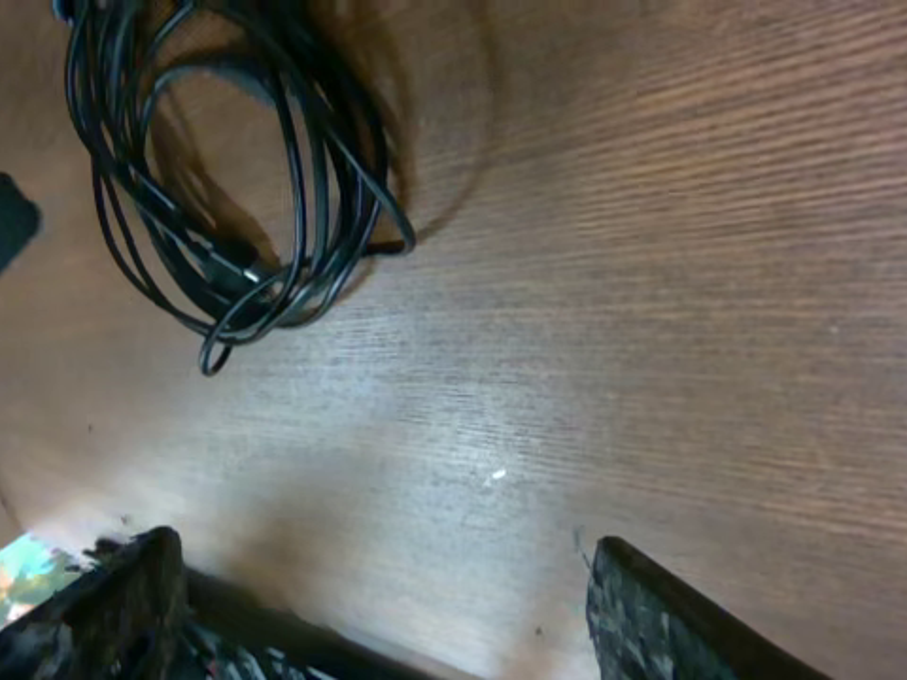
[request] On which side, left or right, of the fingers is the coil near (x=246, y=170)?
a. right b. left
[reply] b
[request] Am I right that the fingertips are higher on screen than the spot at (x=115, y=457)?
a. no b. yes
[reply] a
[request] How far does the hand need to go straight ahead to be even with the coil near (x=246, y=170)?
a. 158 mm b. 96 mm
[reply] a
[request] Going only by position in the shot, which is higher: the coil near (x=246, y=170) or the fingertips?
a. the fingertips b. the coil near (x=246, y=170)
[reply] b
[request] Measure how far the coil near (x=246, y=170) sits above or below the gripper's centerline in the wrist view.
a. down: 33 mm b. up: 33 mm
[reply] b
